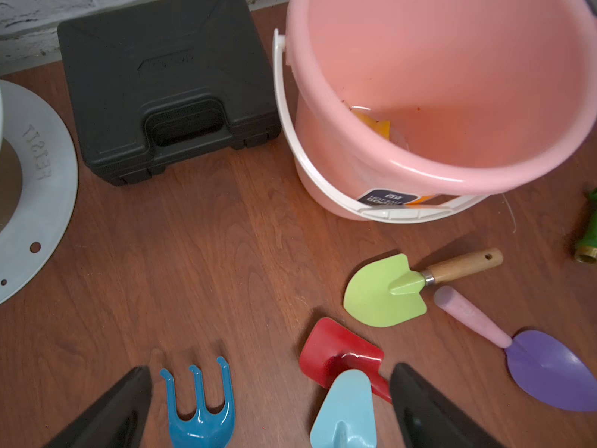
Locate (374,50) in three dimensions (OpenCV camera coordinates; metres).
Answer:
(0.083, -0.181, 0.294)

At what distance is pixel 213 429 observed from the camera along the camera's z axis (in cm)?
26.6

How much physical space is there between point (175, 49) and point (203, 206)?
176 mm

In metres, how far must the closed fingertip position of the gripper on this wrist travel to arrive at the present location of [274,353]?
0.22

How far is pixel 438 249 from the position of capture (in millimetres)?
355

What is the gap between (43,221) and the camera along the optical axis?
0.28m

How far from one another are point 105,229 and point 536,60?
45.7 cm

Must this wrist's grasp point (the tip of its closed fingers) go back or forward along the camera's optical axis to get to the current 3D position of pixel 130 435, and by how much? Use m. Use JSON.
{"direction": "back", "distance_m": 0.019}

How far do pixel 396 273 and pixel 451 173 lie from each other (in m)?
0.19

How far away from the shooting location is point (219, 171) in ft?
1.08

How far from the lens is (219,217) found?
1.040ft

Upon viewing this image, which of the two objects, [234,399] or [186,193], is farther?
[186,193]

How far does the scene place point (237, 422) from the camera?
27.4 cm

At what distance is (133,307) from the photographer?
0.28 meters

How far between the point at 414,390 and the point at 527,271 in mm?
391

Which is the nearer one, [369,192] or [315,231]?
[369,192]

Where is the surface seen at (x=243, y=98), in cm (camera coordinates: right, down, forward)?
(-6.5, -13.6, 28.7)

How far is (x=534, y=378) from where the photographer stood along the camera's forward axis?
1.097 ft

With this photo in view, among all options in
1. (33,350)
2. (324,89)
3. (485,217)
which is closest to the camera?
(324,89)

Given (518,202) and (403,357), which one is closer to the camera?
(403,357)

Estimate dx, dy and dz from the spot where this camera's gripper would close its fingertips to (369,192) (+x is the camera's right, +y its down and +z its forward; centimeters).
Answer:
(6.9, -7.7, 12.7)

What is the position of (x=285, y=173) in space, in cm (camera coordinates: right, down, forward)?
(-2.0, -6.4, 34.2)

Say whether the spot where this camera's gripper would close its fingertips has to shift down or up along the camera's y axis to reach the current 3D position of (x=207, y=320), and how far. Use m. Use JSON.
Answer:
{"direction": "down", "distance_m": 0.057}

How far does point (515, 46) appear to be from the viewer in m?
0.24

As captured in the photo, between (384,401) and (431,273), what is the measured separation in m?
0.15

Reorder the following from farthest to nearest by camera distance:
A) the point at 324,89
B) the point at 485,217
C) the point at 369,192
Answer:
the point at 485,217 → the point at 369,192 → the point at 324,89

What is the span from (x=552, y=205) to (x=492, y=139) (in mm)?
245
